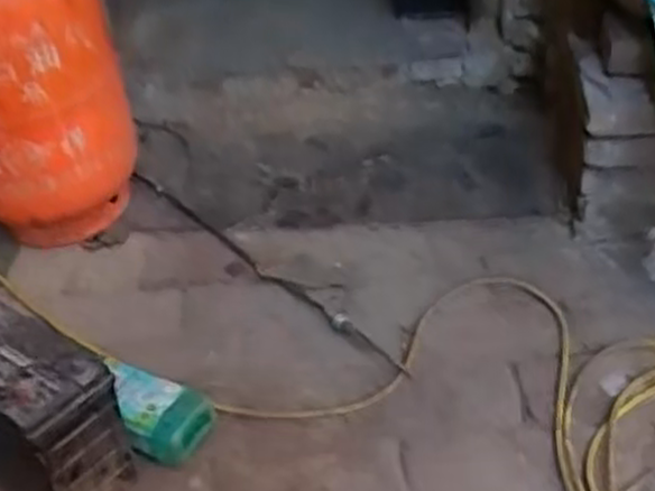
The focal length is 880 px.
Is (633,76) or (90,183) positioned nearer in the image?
(633,76)

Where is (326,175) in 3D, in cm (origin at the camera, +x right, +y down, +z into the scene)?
(-0.3, -13.1, 165.0)

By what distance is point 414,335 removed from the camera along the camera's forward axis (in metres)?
1.274

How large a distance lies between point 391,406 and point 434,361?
0.287ft

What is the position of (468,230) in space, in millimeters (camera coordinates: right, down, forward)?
(232, -25, 1473)

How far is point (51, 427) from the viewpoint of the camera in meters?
0.964

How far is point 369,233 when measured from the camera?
1478 millimetres

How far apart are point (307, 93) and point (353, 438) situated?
822mm

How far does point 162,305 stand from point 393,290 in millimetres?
367

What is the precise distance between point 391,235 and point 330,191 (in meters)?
0.206

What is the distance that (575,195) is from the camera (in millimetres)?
1398

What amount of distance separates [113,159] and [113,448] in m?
0.590

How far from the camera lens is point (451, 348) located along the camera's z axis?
4.044ft

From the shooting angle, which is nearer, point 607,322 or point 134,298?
point 607,322

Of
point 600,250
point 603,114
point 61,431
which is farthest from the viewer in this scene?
point 600,250

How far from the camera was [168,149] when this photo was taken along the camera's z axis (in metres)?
1.756

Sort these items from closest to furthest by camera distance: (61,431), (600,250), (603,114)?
(61,431) → (603,114) → (600,250)

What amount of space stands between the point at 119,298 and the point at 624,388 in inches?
30.15

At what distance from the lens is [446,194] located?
5.039 ft

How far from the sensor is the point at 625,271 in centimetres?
133.3

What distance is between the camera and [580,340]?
1232 millimetres

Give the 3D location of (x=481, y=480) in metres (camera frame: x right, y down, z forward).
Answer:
(0.186, 0.285, 1.078)

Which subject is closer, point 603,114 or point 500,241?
point 603,114
